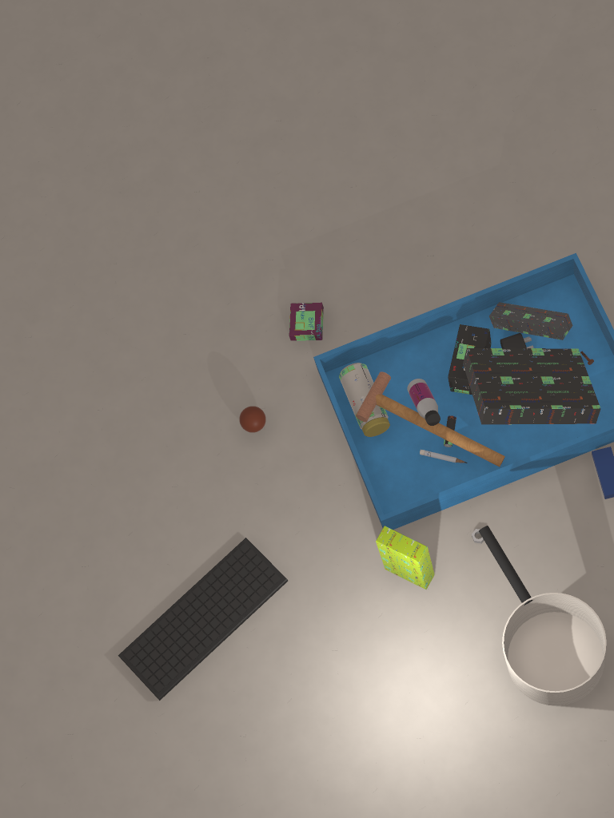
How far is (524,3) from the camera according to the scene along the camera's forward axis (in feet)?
14.452

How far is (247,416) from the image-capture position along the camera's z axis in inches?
158.93

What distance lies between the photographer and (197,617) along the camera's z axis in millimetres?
3921

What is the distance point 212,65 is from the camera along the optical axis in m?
4.459

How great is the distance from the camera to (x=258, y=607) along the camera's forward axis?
3920mm

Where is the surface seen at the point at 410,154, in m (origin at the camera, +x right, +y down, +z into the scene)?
(0.233, -0.572, 4.292)

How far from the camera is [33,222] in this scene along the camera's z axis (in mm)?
4362

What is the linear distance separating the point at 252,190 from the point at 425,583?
102.6 centimetres

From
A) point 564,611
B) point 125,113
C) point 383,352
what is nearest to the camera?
point 564,611

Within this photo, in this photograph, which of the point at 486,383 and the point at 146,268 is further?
the point at 146,268

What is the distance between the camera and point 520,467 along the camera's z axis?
12.793 ft

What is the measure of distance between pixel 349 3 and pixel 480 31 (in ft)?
1.052

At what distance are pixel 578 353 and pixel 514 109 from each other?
0.646m

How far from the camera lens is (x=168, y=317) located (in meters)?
4.218

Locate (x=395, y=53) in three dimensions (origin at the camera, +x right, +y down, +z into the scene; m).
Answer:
(0.203, -0.820, 4.402)

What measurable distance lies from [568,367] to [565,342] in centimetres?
11.6
